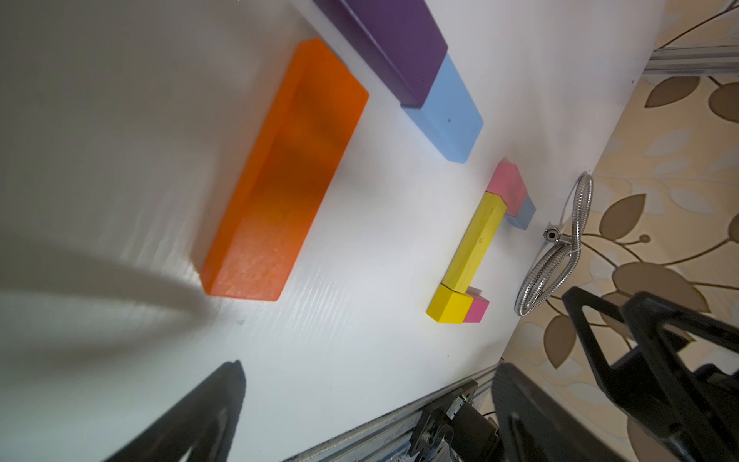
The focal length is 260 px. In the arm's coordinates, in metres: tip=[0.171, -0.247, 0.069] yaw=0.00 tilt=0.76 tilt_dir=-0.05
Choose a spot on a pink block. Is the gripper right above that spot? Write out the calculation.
Pink block: pixel (506, 185)
Going straight down, the gripper lands at: (294, 296)
Error right in the picture ≈ 0.198 m
Error up in the picture ≈ 0.013 m
Picture right, in the arm's axes = (cos(yaw), sin(yaw)) = (cos(0.00), sin(0.00)) = (1.000, 0.000)
Picture up, in the arm's axes = (-sin(yaw), cos(yaw)) = (0.000, 1.000)
Move = error right × picture right + error up × picture up = 0.198 × (1.000, 0.000) + 0.013 × (0.000, 1.000) = (0.198, 0.013) m
Target = tip + move = (0.171, -0.247) + (0.198, 0.013) = (0.369, -0.234) m
Distance to move = √(0.198² + 0.013²) = 0.198 m
Lined up (within 0.02 m)? 0.198 ≥ 0.02, so no
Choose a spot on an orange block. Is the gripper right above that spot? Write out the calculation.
Orange block: pixel (321, 98)
Going straight down, the gripper lands at: (294, 296)
Error right in the picture ≈ 0.017 m
Error up in the picture ≈ 0.085 m
Picture right, in the arm's axes = (cos(yaw), sin(yaw)) = (cos(0.00), sin(0.00)) = (1.000, 0.000)
Picture up, in the arm's axes = (-sin(yaw), cos(yaw)) = (0.000, 1.000)
Move = error right × picture right + error up × picture up = 0.017 × (1.000, 0.000) + 0.085 × (0.000, 1.000) = (0.017, 0.085) m
Target = tip + move = (0.171, -0.247) + (0.017, 0.085) = (0.188, -0.162) m
Distance to move = √(0.017² + 0.085²) = 0.087 m
Lined up (within 0.02 m)? 0.087 ≥ 0.02, so no
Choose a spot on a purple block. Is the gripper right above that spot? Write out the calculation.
Purple block: pixel (391, 31)
Going straight down, the gripper lands at: (294, 296)
Error right in the picture ≈ 0.048 m
Error up in the picture ≈ 0.105 m
Picture right, in the arm's axes = (cos(yaw), sin(yaw)) = (cos(0.00), sin(0.00)) = (1.000, 0.000)
Picture up, in the arm's axes = (-sin(yaw), cos(yaw)) = (0.000, 1.000)
Move = error right × picture right + error up × picture up = 0.048 × (1.000, 0.000) + 0.105 × (0.000, 1.000) = (0.048, 0.105) m
Target = tip + move = (0.171, -0.247) + (0.048, 0.105) = (0.219, -0.142) m
Distance to move = √(0.048² + 0.105²) = 0.115 m
Lined up (within 0.02 m)? 0.115 ≥ 0.02, so no
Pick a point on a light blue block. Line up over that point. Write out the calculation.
Light blue block: pixel (522, 218)
Going straight down, the gripper lands at: (294, 296)
Error right in the picture ≈ 0.261 m
Error up in the picture ≈ -0.038 m (as if seen from straight overhead; perspective puts the point's pixel above the landing spot)
Picture right, in the arm's axes = (cos(yaw), sin(yaw)) = (cos(0.00), sin(0.00)) = (1.000, 0.000)
Picture up, in the arm's axes = (-sin(yaw), cos(yaw)) = (0.000, 1.000)
Move = error right × picture right + error up × picture up = 0.261 × (1.000, 0.000) + (-0.038) × (0.000, 1.000) = (0.261, -0.038) m
Target = tip + move = (0.171, -0.247) + (0.261, -0.038) = (0.432, -0.285) m
Distance to move = √(0.261² + (-0.038)²) = 0.264 m
Lined up already (within 0.02 m)? 0.264 ≥ 0.02, so no
